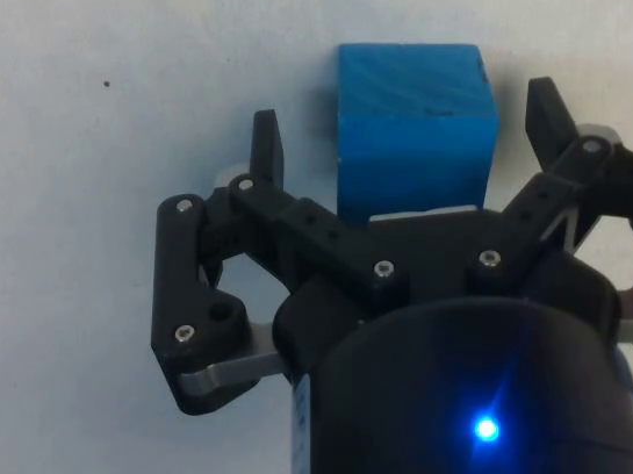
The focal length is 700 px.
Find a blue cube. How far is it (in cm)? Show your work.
Position in the image: (416, 107)
Endpoints: (338, 134), (496, 134)
Size in pixels = 496 - 338 = 158 px
Physical size ≈ 4.8 cm
Depth = focal length × physical size / size in pixels = 700 × 4.8 / 158 = 21.3 cm
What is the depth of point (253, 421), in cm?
39.6
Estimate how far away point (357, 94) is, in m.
0.223
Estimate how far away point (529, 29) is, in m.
0.246
